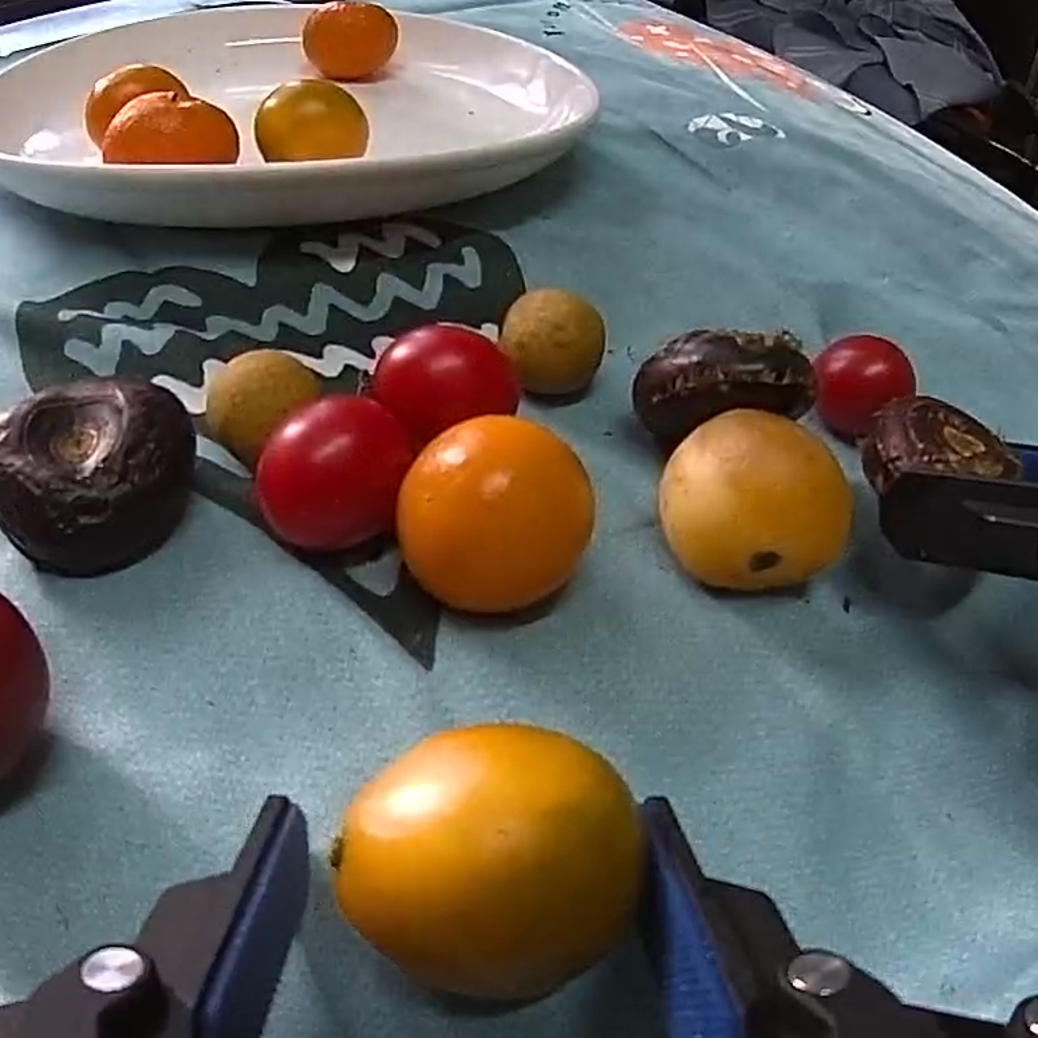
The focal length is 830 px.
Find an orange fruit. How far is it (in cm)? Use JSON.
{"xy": [497, 506], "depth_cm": 13.8}
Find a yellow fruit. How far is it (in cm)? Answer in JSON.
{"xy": [489, 857], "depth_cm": 9.4}
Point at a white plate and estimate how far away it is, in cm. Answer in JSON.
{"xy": [466, 114], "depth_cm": 31.7}
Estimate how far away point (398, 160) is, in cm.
20.2
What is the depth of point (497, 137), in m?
0.298
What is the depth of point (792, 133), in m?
0.321
